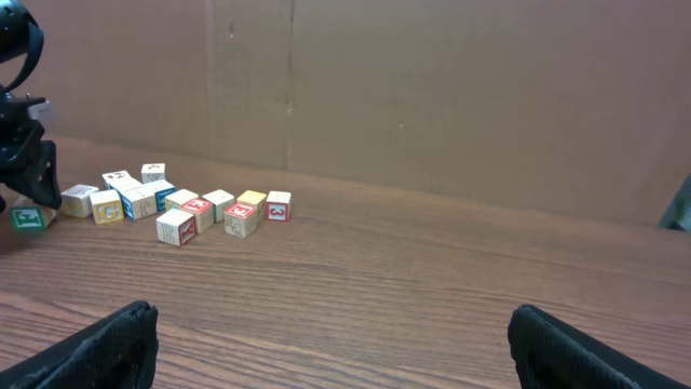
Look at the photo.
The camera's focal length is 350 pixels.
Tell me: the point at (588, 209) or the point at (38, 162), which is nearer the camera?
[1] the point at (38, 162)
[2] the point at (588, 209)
1
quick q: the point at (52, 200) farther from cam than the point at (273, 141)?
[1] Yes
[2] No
2
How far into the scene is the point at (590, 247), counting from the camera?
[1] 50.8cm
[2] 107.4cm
1
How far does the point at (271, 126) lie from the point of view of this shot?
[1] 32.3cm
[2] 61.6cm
2
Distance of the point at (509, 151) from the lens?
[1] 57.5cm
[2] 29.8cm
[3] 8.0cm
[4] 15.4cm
1
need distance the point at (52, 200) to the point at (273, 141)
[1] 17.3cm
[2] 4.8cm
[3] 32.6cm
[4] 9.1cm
3
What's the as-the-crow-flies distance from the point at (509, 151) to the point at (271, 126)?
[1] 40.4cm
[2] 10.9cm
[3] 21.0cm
1
